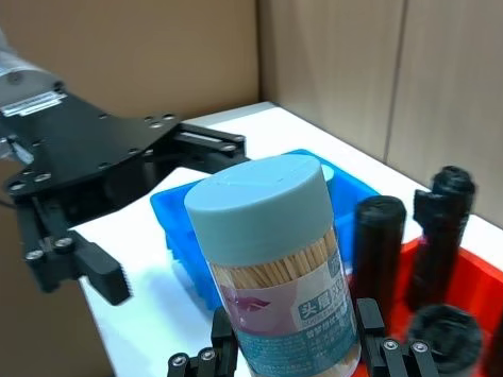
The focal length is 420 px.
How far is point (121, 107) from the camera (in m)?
0.802
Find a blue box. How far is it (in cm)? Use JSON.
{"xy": [347, 189], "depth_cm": 54.0}
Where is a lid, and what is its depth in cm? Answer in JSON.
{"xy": [264, 208], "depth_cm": 11.4}
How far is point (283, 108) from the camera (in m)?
0.927
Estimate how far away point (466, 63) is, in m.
0.537
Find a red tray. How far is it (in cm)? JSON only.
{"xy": [479, 290], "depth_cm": 41.0}
